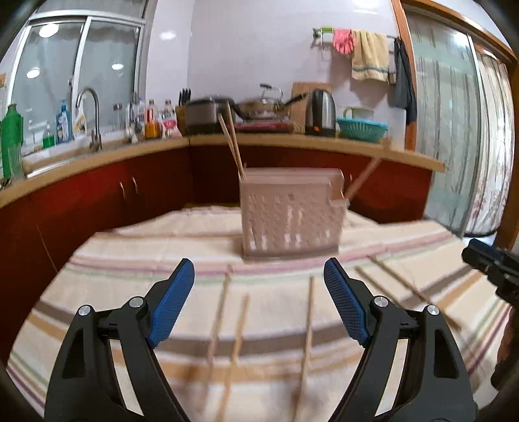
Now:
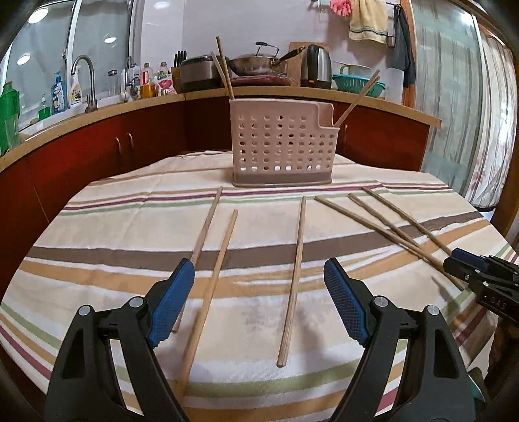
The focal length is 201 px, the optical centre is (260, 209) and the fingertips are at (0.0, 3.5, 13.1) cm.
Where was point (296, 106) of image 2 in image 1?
[307, 184]
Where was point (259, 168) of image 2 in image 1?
[268, 246]
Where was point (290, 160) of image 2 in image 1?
[300, 237]
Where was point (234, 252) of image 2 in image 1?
[249, 342]
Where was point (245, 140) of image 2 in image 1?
[256, 219]
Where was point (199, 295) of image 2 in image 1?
[220, 382]
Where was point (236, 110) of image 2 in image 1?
[247, 190]
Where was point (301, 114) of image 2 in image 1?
[312, 192]
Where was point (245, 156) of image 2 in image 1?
[255, 234]
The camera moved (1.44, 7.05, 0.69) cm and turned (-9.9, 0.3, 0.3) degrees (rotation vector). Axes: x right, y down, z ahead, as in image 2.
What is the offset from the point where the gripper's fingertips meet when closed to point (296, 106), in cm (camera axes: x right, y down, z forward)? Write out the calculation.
Same point in image 1: (307, 184)
Lens distortion: too large to triangulate
Estimated depth ≈ 27.1 cm
Right of the camera ≈ 5.5 cm
Down from the camera ≈ -15.5 cm
From the fingertips = (right, down, depth) − fingertips = (5.5, -15.5, 27.1) − (0.0, 3.5, 13.1) = (5.5, -19.0, 14.0) cm
Would the fingertips close on that exact spot? no
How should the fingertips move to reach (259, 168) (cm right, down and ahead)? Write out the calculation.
Same point in image 1: (268, 246)
Lens distortion: small
With the camera's turn undone = (268, 246) rotated by (9.9, -0.3, -0.3) degrees = (267, 211)
Shift in y = 211 − 168 = 43 px
Pixels from centre = 211 − 209 = 2 px
Depth = (focal length × move down − pixels from centre × move ahead) ÷ shift = (201 × 7.05 − 2 × 0.69) ÷ 43 = (1417.05 − 1.38) ÷ 43 = 1415.67 ÷ 43 = 32.9 cm
Right of the camera ≈ -0.2 cm
Down from the camera ≈ -6.9 cm
From the fingertips = (right, down, depth) − fingertips = (-0.2, -6.9, 32.9) − (0.0, 3.5, 13.1) = (-0.2, -10.4, 19.8) cm
Would the fingertips close on that exact spot? no
